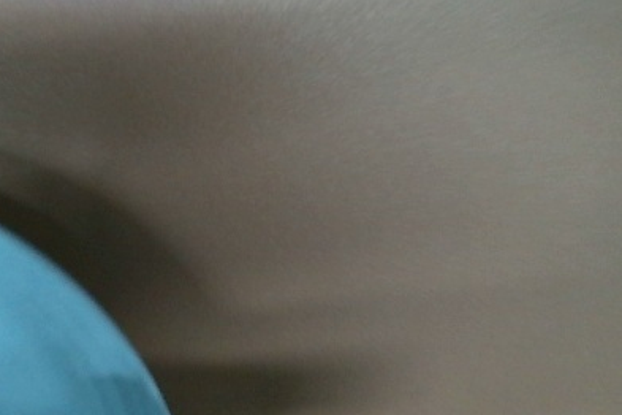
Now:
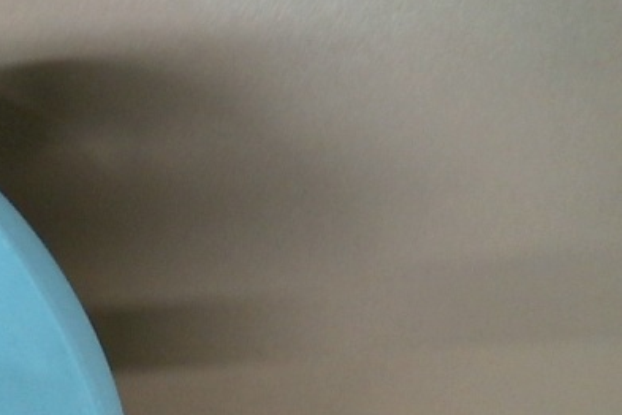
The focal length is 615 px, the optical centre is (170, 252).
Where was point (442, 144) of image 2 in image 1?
[437, 192]
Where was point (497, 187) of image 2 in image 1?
[514, 244]
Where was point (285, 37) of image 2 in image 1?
[218, 61]
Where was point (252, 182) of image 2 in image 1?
[189, 251]
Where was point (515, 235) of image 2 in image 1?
[539, 303]
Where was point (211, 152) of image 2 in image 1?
[132, 215]
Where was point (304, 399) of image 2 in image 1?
out of view
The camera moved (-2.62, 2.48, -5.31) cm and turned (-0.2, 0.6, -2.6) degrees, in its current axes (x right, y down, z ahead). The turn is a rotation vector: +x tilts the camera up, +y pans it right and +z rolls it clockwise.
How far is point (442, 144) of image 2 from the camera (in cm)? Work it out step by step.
Match in image 1: (437, 192)
Lens distortion: small
Corrected for the turn = (437, 192) rotated by (0.2, -0.6, 2.6) degrees = (432, 202)
Parallax in y = 202 - 144 = 58 px
Pixels from centre = 202 - 252 = -50 px
Depth = (focal length · move down - pixels from centre · move ahead) / parallax = (615 · 2.48 - (-50) · (-5.31)) / 58 = (1525.2 - 265.5) / 58 = 1259.7 / 58 = 21.7 cm
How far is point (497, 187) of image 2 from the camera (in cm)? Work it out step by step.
Match in image 1: (514, 244)
Lens distortion: small
Corrected for the turn = (514, 244) rotated by (0.2, -0.6, 2.6) degrees = (506, 257)
Parallax in y = 257 - 187 = 70 px
Pixels from centre = 257 - 252 = 5 px
Depth = (focal length · move down - pixels from centre · move ahead) / parallax = (615 · 2.48 - 5 · (-5.31)) / 70 = (1525.2 - (-26.55)) / 70 = 1551.75 / 70 = 22.2 cm
